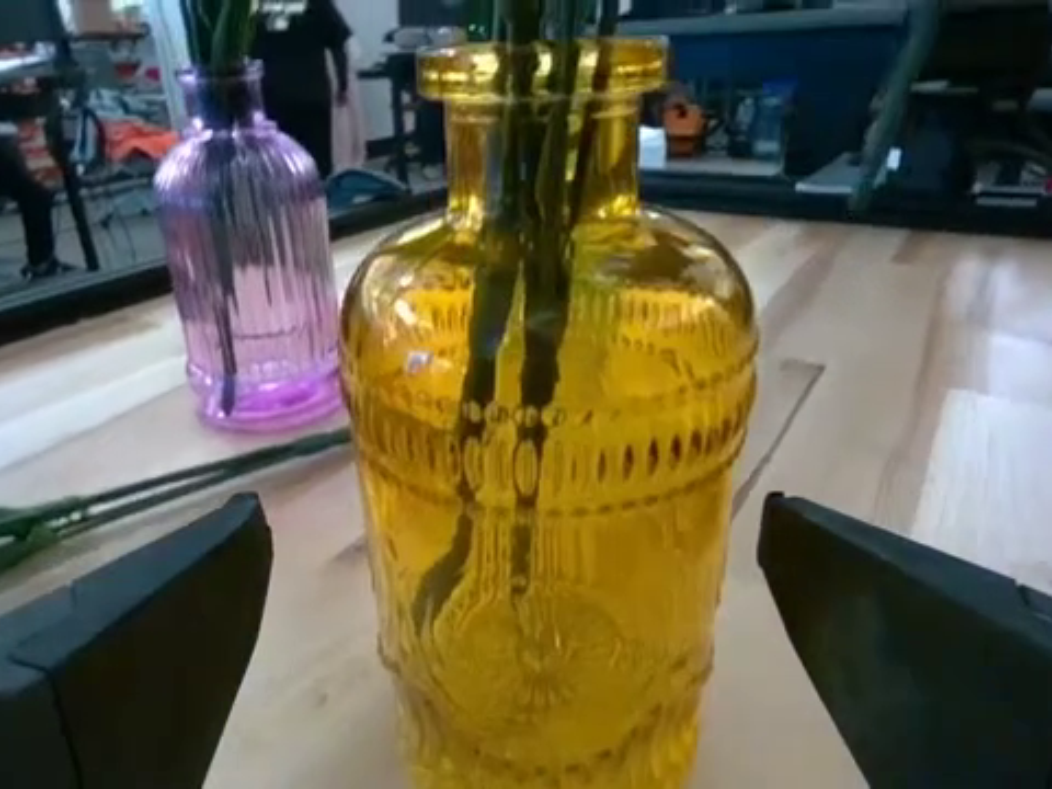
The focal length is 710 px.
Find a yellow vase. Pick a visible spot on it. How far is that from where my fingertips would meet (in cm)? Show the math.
Where the fingertips would meet: at (523, 524), depth ~ 11.0 cm
Yellow vase: at (551, 395), depth ~ 9.1 cm
Ahead = object depth - fingertip depth = 9.1 - 11.0 = -1.9 cm
Right of the fingertips ~ 0.2 cm
Down from the fingertips ~ -2.0 cm
Total distance = sqrt(ahead**2 + right**2 + down**2) = sqrt((-1.9)**2 + 0.2**2 + (-2.0)**2) = 2.8 cm
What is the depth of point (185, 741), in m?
0.079
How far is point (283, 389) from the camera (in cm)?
26.9
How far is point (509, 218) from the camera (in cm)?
9.5
